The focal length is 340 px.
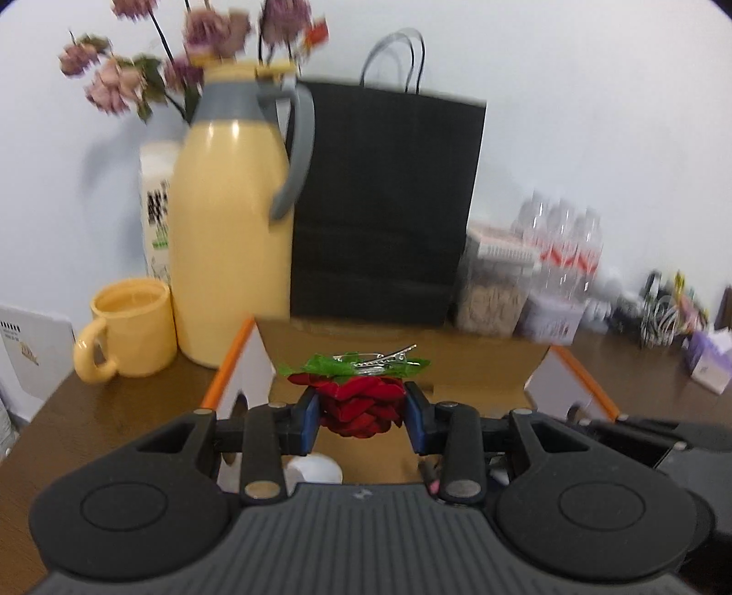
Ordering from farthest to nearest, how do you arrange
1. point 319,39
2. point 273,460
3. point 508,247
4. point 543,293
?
point 543,293
point 508,247
point 319,39
point 273,460

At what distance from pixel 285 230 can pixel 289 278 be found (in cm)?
6.1

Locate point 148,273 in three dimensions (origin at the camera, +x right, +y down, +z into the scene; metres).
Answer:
(-0.278, -0.042, 0.378)

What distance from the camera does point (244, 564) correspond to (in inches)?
1.52

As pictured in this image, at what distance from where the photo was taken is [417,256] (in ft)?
1.504

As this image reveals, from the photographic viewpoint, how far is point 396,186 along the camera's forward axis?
0.422 m

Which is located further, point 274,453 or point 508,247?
point 508,247

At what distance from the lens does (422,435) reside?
0.101 metres

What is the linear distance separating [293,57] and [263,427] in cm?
32.6

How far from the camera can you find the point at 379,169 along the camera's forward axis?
0.415 metres

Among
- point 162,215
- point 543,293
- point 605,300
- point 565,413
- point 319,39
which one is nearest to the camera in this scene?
point 319,39

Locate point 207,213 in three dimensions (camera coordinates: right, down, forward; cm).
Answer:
(-14.2, -8.3, 28.0)

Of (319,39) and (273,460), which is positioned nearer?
(273,460)

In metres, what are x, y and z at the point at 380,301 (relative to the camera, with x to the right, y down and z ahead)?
(0.023, -0.006, 0.480)

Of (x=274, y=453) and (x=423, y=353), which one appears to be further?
(x=423, y=353)

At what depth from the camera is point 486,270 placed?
1.481ft

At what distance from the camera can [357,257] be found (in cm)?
45.8

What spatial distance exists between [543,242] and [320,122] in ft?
1.342

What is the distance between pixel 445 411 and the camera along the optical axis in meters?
0.104

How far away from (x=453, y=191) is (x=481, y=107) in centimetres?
12.1

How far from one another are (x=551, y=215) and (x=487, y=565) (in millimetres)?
626

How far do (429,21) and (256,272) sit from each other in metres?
0.484

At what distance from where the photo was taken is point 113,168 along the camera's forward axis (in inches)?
18.72
